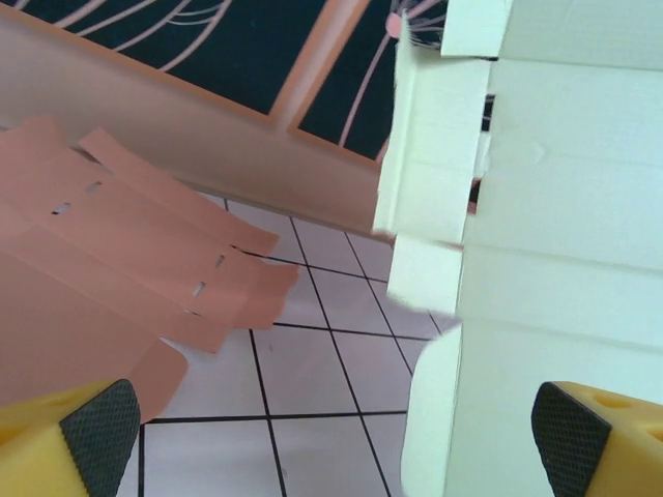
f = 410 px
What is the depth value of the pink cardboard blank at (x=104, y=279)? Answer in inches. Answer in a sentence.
The camera sees the pink cardboard blank at (x=104, y=279) at a depth of 13.8 in.
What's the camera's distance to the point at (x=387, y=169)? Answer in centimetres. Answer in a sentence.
From the lens, the point at (x=387, y=169) is about 19.1 cm away.
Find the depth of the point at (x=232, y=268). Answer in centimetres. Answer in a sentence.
From the lens, the point at (x=232, y=268) is about 43.2 cm away.
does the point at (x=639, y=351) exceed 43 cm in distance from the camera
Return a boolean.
false
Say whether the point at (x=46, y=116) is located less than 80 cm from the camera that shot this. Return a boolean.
true
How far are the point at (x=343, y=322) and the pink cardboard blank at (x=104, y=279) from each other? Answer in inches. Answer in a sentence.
The distance from the point at (x=343, y=322) to the pink cardboard blank at (x=104, y=279) is 10.1 in.
